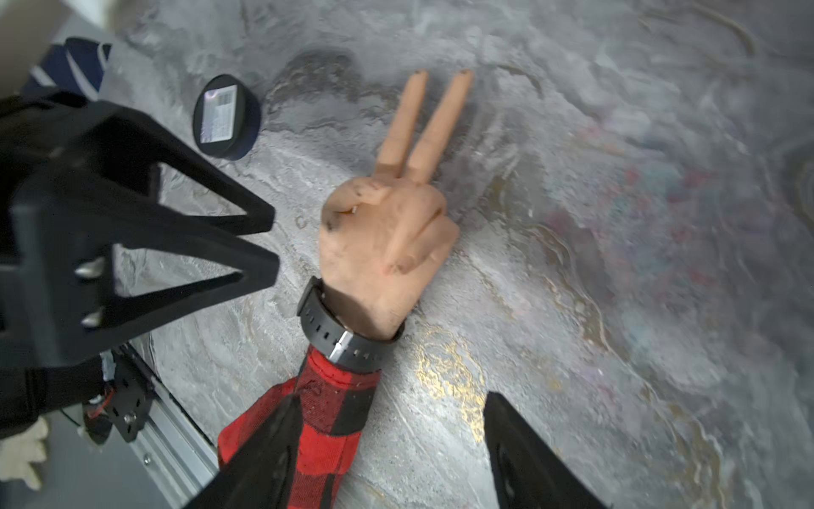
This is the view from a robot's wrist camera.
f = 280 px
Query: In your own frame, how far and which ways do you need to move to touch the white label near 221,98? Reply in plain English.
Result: For the jaws to reach the white label near 221,98, they need to travel 18.1 cm to the left, 8.7 cm up and 26.4 cm forward.
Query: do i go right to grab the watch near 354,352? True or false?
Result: false
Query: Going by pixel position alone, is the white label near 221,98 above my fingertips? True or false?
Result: True.
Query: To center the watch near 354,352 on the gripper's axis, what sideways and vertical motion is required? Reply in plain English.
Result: The in-plane displacement from the gripper axis to the watch near 354,352 amounts to 2.6 cm to the left and 4.3 cm down.
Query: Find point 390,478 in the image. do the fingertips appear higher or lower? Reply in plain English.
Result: In the image, the fingertips appear higher than point 390,478.
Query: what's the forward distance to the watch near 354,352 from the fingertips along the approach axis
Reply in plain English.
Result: Moving straight along its axis, the tool tip reaches the level of the watch near 354,352 after 6.7 cm.
